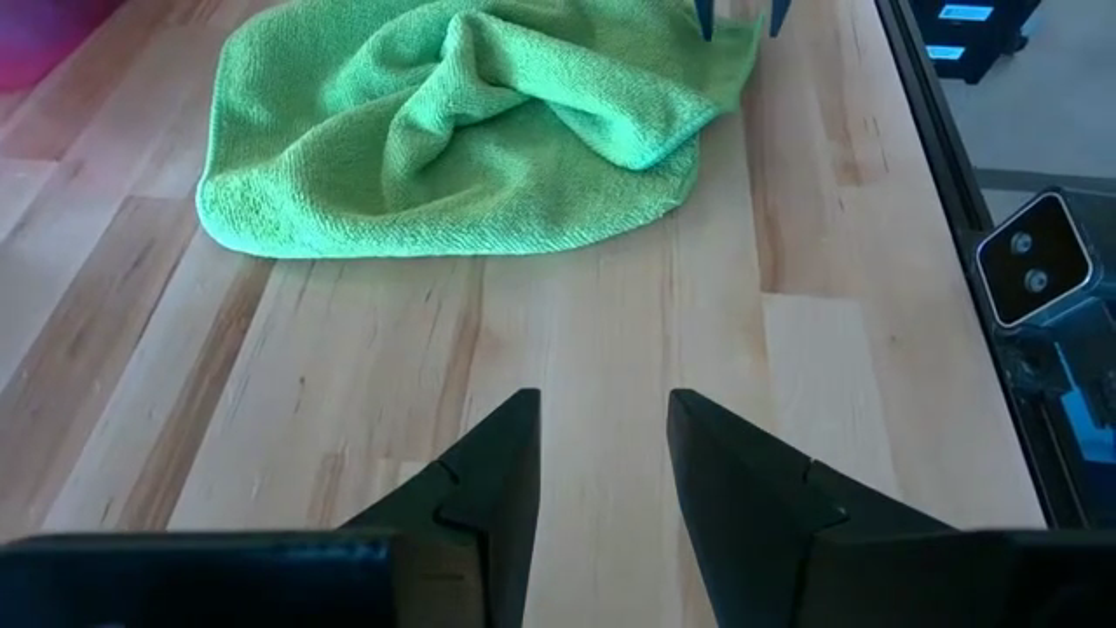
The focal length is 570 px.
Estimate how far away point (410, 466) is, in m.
0.209
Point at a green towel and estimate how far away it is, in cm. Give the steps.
Position in the image: (443, 128)
Opposite edges: (211, 129), (698, 129)
Apparent size = 698 - 211 = 487 px
Physical size ≈ 24.1 cm
Distance from the camera = focal length × physical size / apparent size = 570 × 24.1 / 487 = 28.2 cm
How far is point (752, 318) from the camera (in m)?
0.243
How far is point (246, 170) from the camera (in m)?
0.260
